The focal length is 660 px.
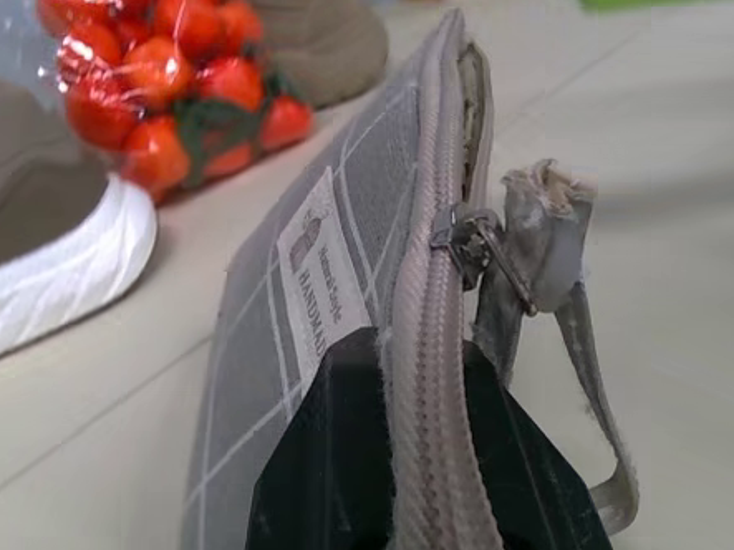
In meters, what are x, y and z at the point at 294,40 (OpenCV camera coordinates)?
(-0.050, -0.159, 0.446)

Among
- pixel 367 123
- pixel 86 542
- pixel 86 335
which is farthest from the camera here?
pixel 86 335

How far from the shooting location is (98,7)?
37.4cm

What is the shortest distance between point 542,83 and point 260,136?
17.0 cm

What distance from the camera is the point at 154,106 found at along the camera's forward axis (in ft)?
1.20

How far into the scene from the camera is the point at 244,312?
16.1 cm

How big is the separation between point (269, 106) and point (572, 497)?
0.37m

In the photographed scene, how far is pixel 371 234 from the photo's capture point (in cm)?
11.6

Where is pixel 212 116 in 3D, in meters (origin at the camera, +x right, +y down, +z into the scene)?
(-0.090, -0.092, 0.379)

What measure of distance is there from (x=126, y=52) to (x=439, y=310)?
1.162ft

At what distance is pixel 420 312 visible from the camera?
76 millimetres

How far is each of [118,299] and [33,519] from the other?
0.14 metres

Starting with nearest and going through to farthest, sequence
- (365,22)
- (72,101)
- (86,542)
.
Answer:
(86,542)
(72,101)
(365,22)

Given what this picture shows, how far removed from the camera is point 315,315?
0.412 feet

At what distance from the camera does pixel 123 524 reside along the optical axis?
0.609 ft

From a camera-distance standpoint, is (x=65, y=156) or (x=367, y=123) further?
(x=65, y=156)

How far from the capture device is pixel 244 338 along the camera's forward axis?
15.3 cm

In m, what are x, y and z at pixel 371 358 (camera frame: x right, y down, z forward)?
(0.001, 0.010, 0.079)

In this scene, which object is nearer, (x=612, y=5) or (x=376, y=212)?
(x=376, y=212)

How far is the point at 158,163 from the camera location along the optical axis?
0.37 meters

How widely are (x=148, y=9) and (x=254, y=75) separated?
0.235 ft

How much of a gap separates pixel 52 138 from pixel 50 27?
11.5cm

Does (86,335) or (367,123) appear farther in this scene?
(86,335)
